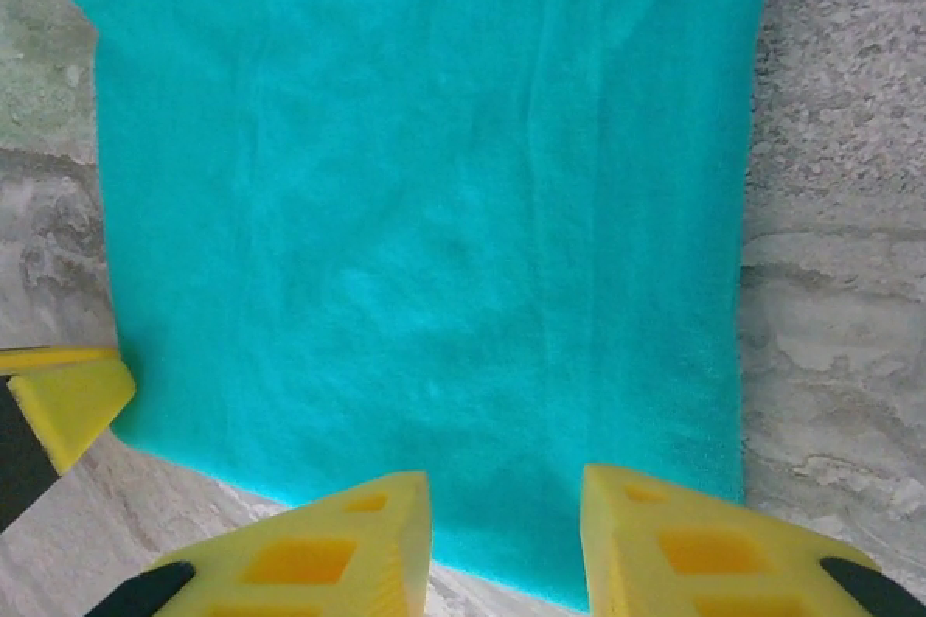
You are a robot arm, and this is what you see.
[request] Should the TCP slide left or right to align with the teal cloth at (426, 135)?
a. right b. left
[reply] b.
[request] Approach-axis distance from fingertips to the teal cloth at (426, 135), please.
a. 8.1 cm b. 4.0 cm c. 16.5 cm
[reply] a.
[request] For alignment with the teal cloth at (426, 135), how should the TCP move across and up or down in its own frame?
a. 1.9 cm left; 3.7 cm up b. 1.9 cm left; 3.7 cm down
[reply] a.
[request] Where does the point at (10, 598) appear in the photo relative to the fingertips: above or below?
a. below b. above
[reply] a.
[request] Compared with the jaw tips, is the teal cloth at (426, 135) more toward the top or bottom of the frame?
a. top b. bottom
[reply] a.
